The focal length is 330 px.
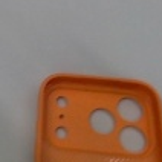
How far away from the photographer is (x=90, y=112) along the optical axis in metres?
0.223

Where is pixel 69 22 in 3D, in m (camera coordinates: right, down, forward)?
(-0.009, -0.044, 0.253)

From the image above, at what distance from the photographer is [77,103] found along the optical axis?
223mm

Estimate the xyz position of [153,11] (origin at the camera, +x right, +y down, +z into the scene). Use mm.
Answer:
(54, -54, 272)

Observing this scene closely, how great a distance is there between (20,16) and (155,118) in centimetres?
11.5

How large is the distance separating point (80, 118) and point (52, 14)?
84mm

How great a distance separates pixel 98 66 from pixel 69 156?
0.220 feet

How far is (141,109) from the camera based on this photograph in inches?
9.13

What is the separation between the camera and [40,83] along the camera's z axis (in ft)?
0.739

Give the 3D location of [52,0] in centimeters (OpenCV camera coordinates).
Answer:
(-2.2, -6.3, 25.9)

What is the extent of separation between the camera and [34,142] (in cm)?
20.7

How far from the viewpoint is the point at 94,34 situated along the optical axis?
0.252 m

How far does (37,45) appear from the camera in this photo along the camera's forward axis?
0.781 ft

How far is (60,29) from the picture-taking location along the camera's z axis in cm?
24.8

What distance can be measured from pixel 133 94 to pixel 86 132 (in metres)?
0.042

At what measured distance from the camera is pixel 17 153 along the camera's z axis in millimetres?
202
